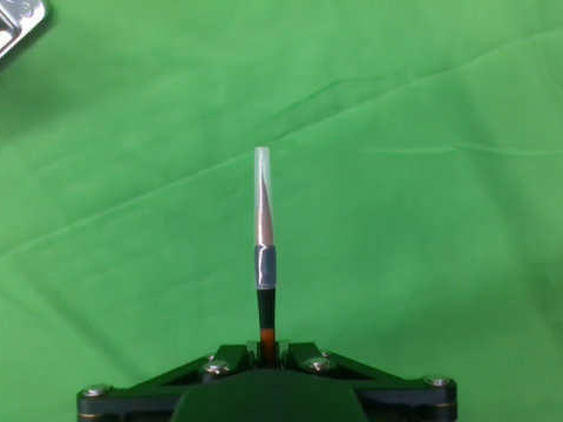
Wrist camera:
Report the depth difference of the spot at <357, 224> with respect to the spot at <555, 55>. I need it in centimeters. 7.2 centimetres.
What is the distance between the camera and the spot at <80, 128> (centimeters)? 38.3 centimetres.
Tell me if the spot at <538, 373> is farther away than the spot at <368, 236>. Yes.
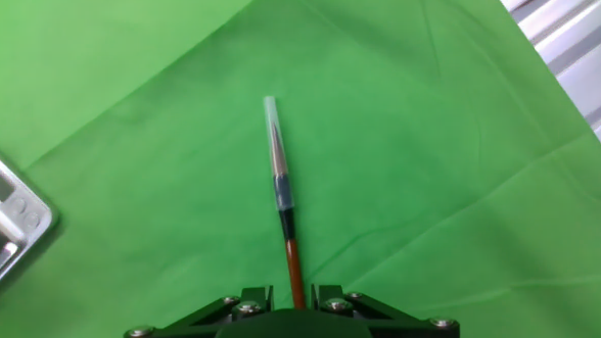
What is the distance between the camera and the spot at <312, 206> (centimeters)? 29.1 centimetres.
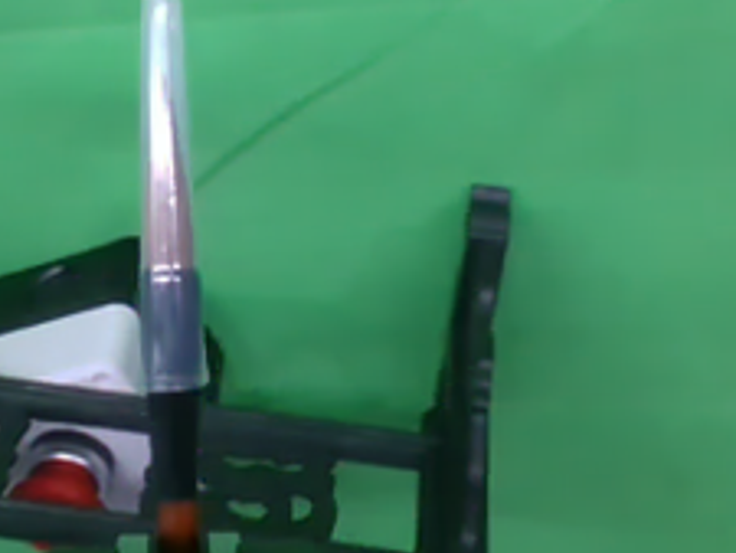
What is the distance between the camera and the spot at <99, 348> (centimeters)? 49.7 centimetres.
